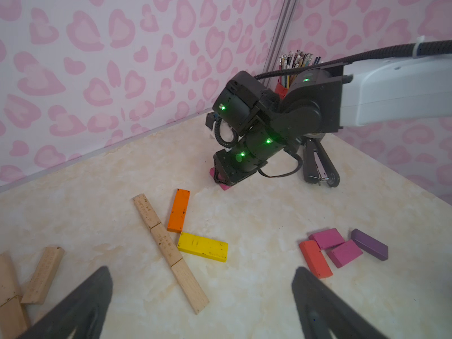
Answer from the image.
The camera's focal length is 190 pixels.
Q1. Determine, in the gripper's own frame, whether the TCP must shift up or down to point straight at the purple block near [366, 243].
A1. For pointing at the purple block near [366, 243], the required vertical shift in the gripper frame is down.

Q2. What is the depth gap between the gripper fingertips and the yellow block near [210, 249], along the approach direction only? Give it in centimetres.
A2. Still 18.1 centimetres.

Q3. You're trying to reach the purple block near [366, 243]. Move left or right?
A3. Right, no doubt.

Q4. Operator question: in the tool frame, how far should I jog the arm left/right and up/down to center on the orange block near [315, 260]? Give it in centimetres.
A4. Aligning the claw with the orange block near [315, 260] in the end effector's frame takes 20.9 centimetres right and 20.9 centimetres down.

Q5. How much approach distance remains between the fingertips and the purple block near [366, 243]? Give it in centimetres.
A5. Around 21.1 centimetres forward.

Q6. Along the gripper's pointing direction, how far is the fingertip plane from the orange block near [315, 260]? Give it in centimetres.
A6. Something like 17.5 centimetres.

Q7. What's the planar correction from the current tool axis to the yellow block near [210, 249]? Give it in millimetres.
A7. The gripper should go 16 millimetres right and 187 millimetres down.

